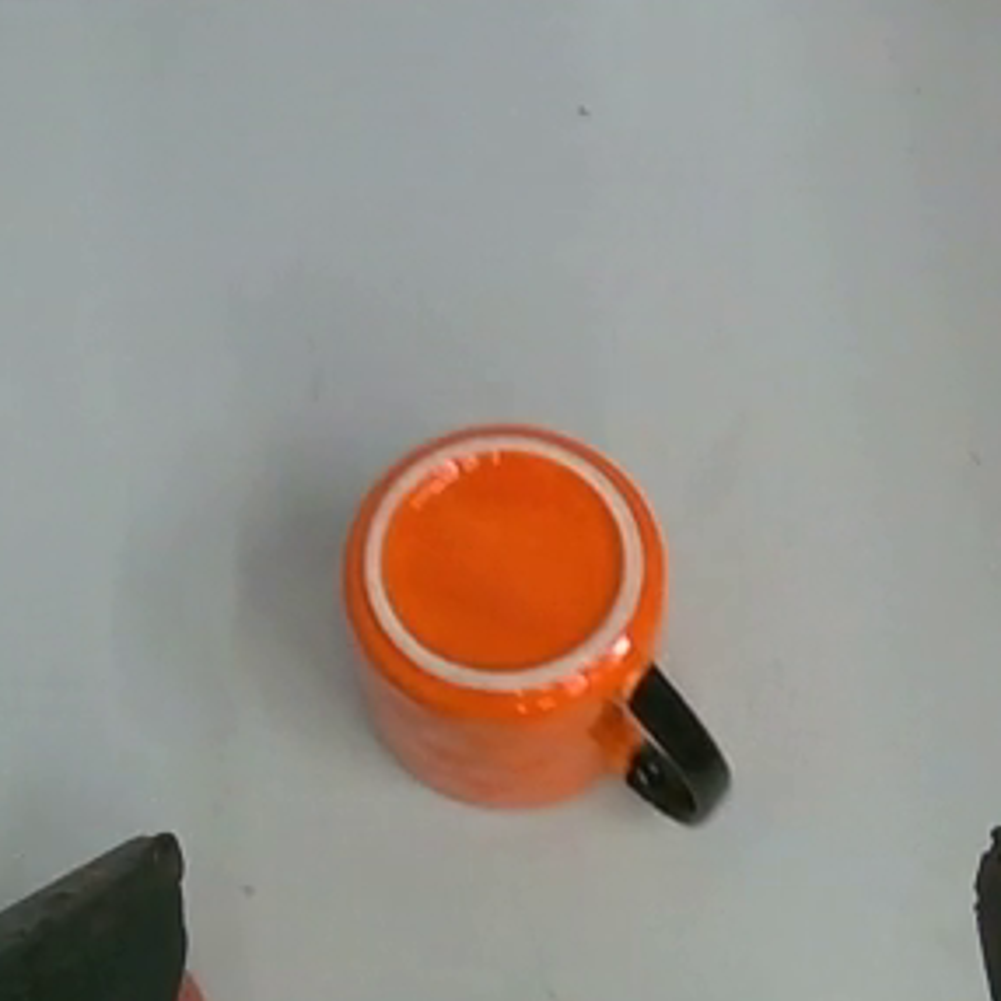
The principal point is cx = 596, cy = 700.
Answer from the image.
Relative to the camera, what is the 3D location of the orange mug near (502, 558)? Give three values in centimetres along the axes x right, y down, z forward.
(-2.4, -3.6, 34.6)

